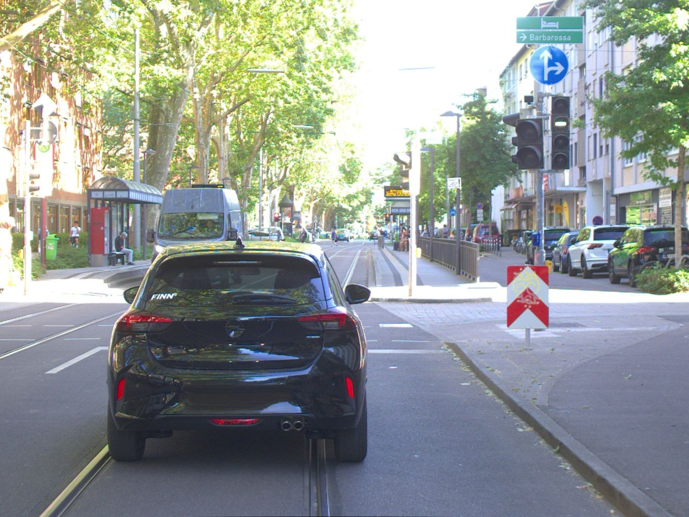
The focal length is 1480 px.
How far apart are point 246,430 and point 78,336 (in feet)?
40.8

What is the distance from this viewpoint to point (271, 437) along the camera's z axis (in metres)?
8.99

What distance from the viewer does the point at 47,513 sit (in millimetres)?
8092

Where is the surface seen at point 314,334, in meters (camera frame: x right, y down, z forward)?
(-0.19, 0.46, 9.08)

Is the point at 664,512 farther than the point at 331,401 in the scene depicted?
No

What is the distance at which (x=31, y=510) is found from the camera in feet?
27.0

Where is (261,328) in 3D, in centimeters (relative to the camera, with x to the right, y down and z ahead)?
(-51, 43, 906)

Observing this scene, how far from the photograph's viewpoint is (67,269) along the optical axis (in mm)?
44259

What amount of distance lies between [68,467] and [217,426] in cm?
118

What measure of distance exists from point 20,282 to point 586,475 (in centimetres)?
2600

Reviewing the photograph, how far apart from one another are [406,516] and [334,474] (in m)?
1.30

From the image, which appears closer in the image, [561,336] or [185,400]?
[185,400]

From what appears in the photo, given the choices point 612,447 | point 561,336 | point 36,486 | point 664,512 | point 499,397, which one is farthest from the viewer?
point 561,336

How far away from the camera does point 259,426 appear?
29.4 ft

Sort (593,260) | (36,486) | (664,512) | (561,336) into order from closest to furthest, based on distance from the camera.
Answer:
(664,512), (36,486), (561,336), (593,260)

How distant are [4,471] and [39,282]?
24.3 metres

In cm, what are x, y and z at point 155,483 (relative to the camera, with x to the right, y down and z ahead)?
(-116, 136, 900)

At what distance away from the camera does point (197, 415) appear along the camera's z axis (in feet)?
28.8

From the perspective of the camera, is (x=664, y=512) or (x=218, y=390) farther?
(x=218, y=390)

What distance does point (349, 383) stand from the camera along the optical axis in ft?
29.9

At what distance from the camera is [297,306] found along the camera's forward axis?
919 cm

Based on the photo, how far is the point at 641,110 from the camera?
3696 centimetres

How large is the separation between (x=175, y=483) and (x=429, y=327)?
1481cm
